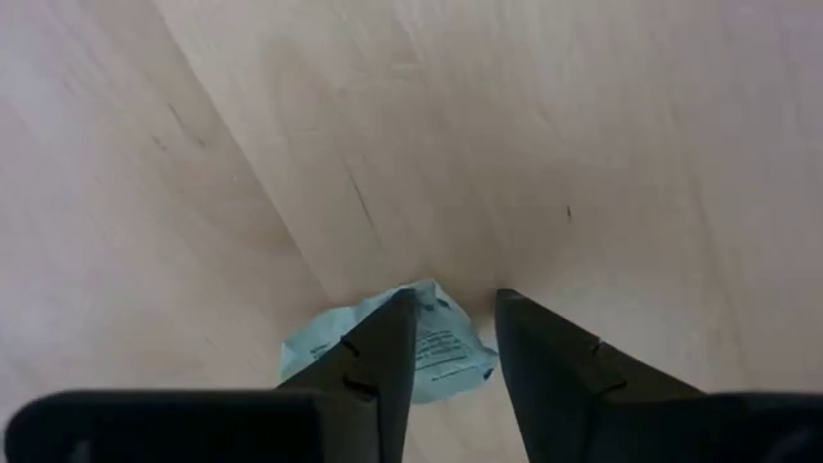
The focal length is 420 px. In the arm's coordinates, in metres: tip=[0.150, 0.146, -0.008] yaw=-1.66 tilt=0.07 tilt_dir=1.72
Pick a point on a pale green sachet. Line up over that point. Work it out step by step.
Pale green sachet: at (430, 346)
Going straight down, the gripper lands at: (454, 302)
Error right in the picture ~ -0.006 m
Error up in the picture ~ -0.014 m
Picture right, in the arm's axes = (cos(yaw), sin(yaw)) = (cos(-1.66), sin(-1.66)) = (-0.089, -0.996)
Picture up, in the arm's axes = (-sin(yaw), cos(yaw)) = (0.996, -0.089)
Move = error right * picture right + error up * picture up = -0.006 * (-0.089, -0.996) + (-0.014) * (0.996, -0.089) = (-0.013, 0.007) m
Target = tip + move = (0.150, 0.146) + (-0.013, 0.007) = (0.137, 0.153) m
Distance to move = sqrt((-0.013)**2 + 0.007**2) = 0.015 m
Lined up already (within 0.02 m)? 0.015 < 0.02, so yes
